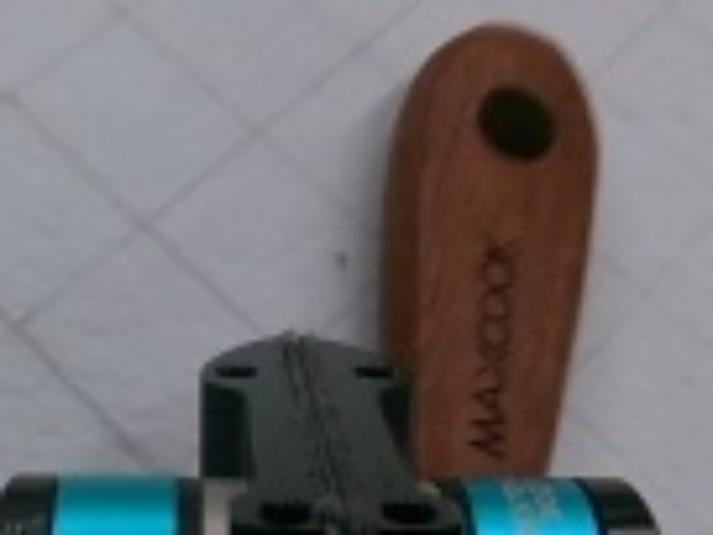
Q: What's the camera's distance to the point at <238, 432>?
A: The depth is 89mm.
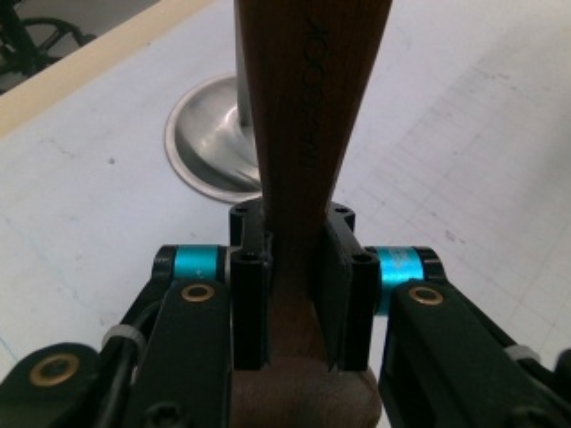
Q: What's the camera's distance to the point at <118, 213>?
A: The depth is 301mm.
